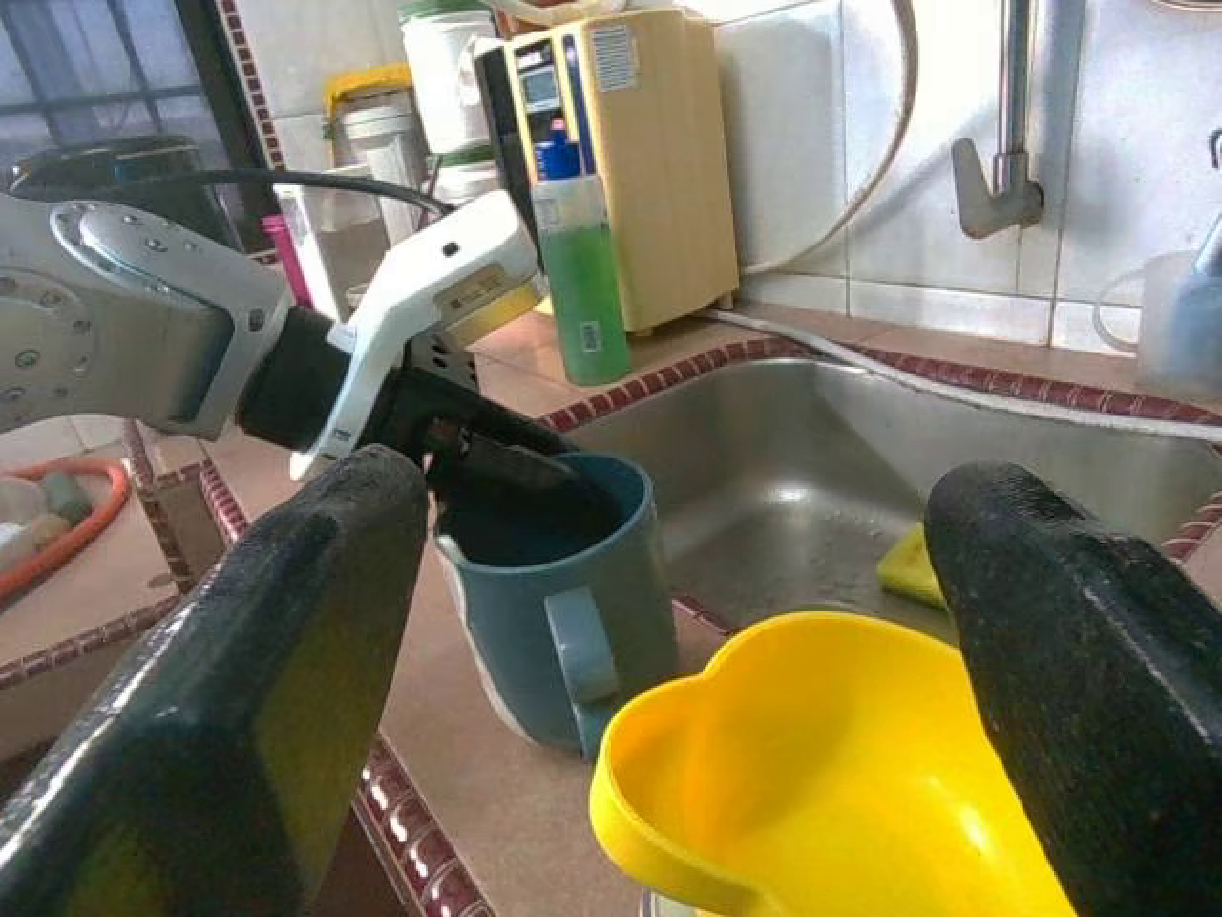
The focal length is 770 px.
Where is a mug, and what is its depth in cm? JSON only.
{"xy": [569, 635], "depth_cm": 23.0}
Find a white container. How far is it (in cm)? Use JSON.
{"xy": [440, 42], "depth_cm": 85.3}
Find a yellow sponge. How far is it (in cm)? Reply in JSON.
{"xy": [905, 572], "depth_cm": 58.4}
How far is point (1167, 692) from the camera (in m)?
0.06
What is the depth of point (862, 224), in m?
0.69
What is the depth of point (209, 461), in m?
0.66
